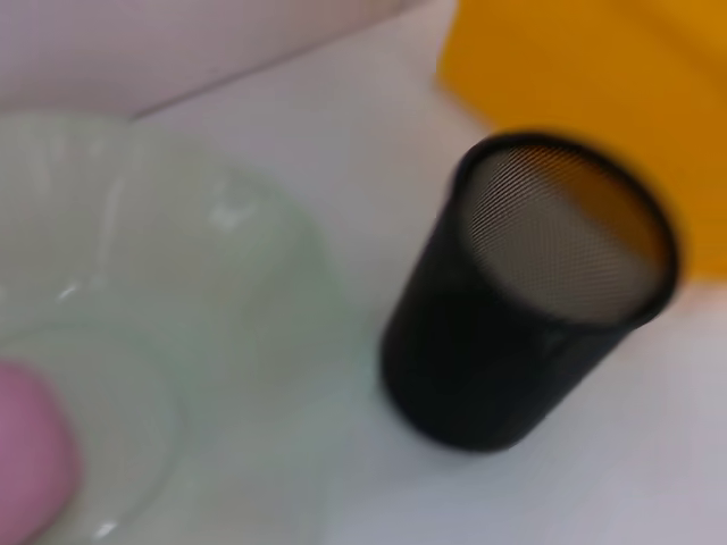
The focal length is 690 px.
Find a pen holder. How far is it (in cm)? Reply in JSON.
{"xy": [535, 308], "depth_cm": 21.0}
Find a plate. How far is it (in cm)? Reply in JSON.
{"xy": [170, 284], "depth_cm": 30.2}
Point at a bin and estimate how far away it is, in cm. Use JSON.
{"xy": [592, 103], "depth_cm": 35.0}
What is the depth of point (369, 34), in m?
0.44
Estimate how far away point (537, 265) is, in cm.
26.4
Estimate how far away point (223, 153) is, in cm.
35.7
